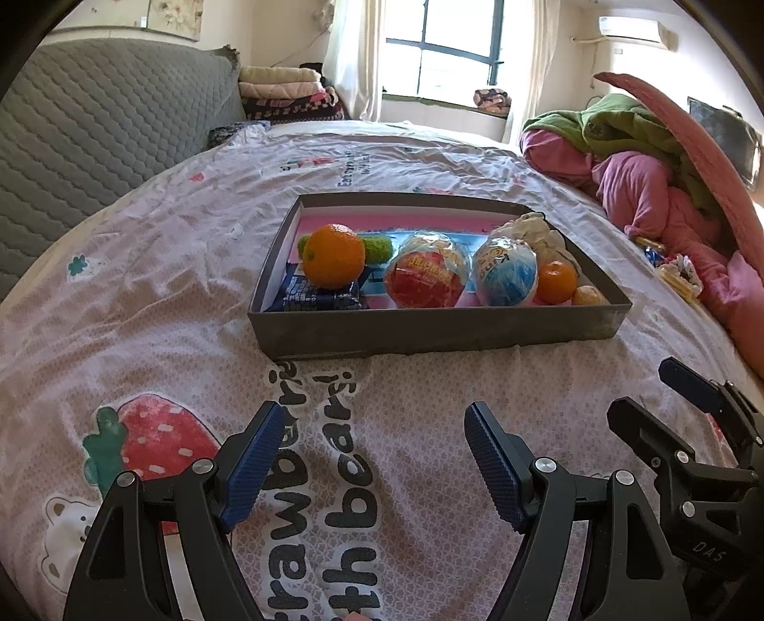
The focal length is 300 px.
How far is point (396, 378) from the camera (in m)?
0.17
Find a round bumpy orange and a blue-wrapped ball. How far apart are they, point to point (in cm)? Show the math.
Round bumpy orange: at (333, 253), depth ≈ 16.7 cm
Blue-wrapped ball: at (505, 270), depth ≈ 18.0 cm
Gap across the image ≈ 11.1 cm
Depth gap = 18.0 − 16.7 = 1.3 cm
Straight-line distance = √(gap across the image² + depth gap²) = √(11.1² + 1.3²) = 11.2 cm
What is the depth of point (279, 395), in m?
0.16
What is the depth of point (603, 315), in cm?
18.6
